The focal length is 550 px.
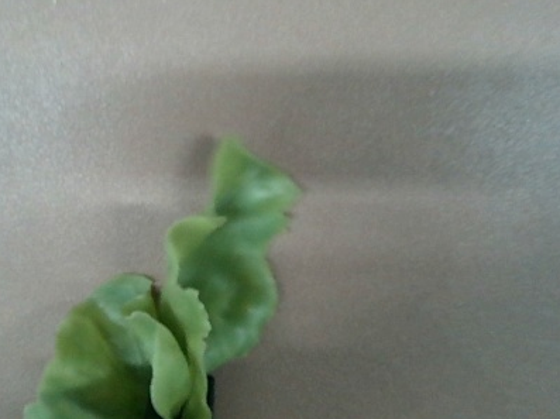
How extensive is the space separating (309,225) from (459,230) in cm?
4.2

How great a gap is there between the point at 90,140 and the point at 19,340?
63 millimetres

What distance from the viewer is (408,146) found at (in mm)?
155

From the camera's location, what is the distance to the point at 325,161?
6.03 inches

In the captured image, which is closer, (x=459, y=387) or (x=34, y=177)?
(x=34, y=177)

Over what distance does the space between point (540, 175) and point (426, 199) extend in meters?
0.03

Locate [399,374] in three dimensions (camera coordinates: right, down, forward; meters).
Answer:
(0.035, 0.049, 0.165)

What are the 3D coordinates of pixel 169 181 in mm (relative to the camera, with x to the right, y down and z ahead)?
(-31, -8, 150)

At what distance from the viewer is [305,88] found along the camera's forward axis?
0.492 ft

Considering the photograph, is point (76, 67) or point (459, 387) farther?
point (459, 387)

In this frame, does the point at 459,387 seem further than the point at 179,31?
Yes

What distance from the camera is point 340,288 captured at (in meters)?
0.16

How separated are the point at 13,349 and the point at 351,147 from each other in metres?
0.11

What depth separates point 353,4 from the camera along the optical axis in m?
0.15

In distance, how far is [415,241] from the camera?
159 millimetres

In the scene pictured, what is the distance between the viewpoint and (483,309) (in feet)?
0.54

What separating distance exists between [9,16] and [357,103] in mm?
97

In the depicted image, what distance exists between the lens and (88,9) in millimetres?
142

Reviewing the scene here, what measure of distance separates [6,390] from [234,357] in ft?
0.23

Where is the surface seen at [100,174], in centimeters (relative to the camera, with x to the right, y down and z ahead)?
(-5.0, -1.0, 14.8)

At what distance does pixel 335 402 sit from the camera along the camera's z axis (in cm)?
16.4
